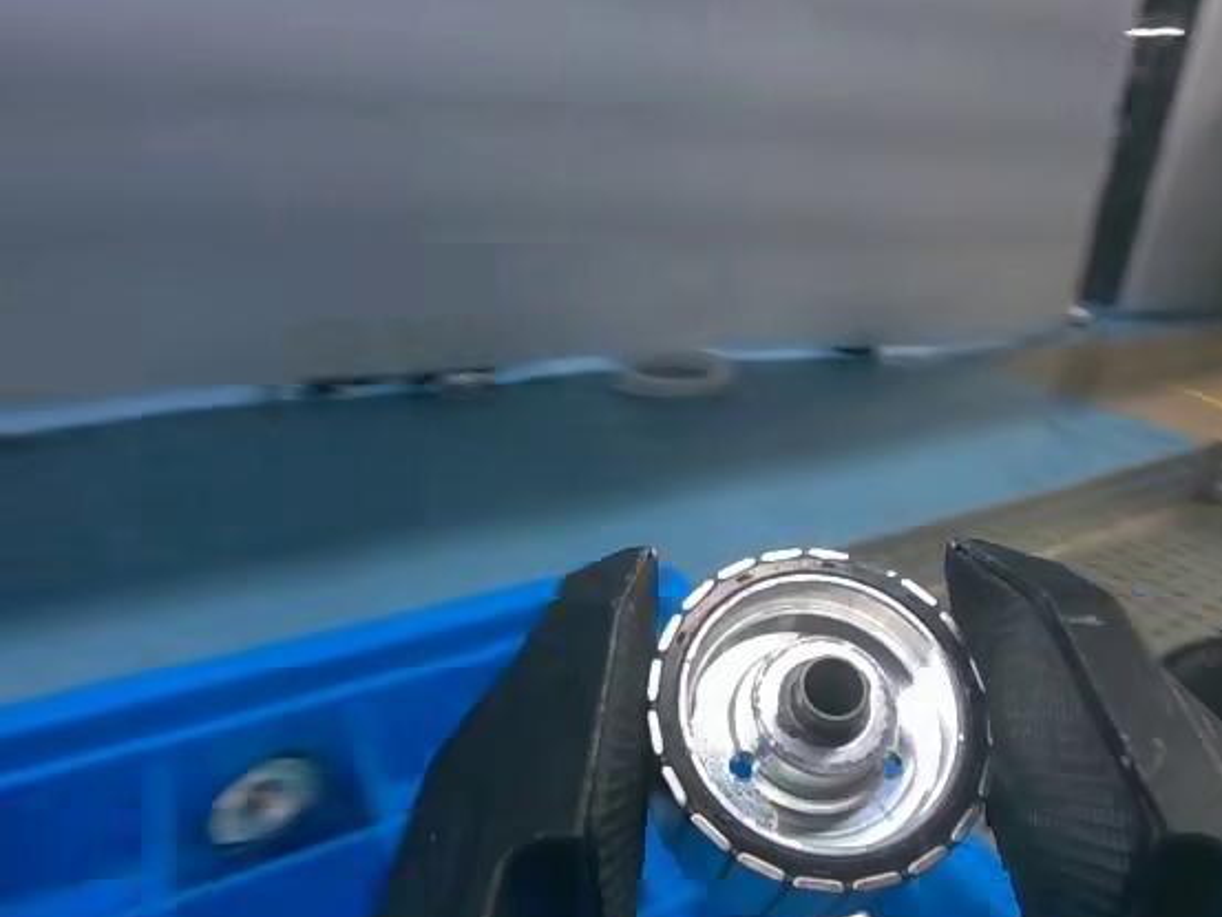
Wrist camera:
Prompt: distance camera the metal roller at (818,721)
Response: roughly 8.5 centimeters

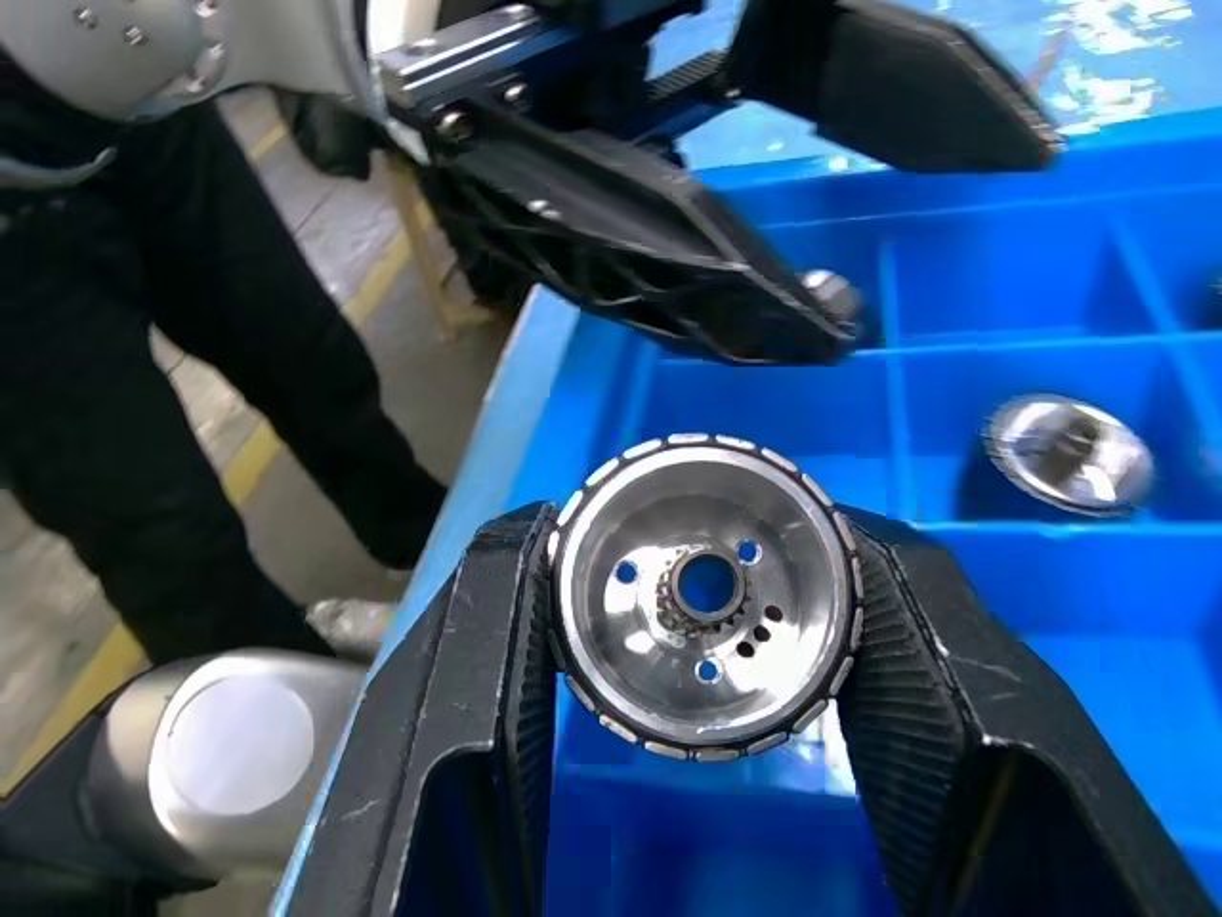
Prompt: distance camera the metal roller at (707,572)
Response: roughly 8.7 centimeters

